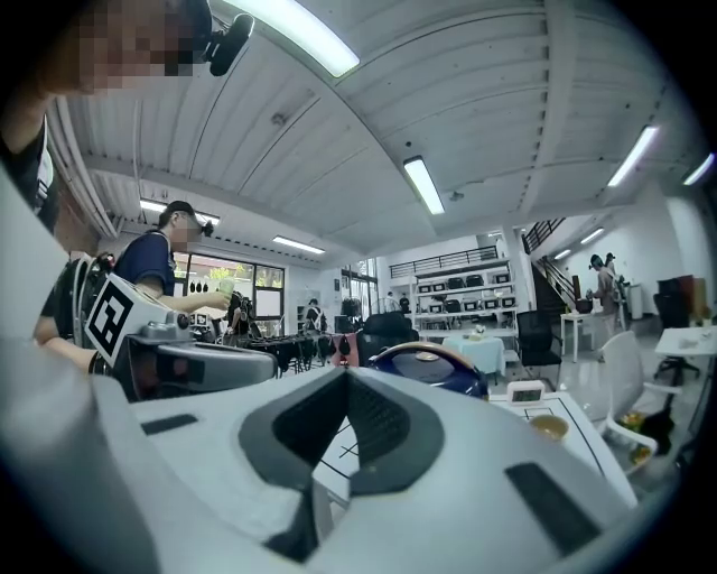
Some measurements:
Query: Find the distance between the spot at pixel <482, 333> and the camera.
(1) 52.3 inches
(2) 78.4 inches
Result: 2
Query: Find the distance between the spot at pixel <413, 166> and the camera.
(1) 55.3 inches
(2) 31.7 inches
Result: 1
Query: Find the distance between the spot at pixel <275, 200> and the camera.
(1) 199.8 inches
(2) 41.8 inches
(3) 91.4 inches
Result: 3
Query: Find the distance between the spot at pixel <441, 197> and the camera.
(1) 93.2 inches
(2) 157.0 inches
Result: 1
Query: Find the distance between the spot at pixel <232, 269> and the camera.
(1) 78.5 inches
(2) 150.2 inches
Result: 2
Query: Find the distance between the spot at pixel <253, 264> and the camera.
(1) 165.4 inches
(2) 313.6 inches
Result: 1
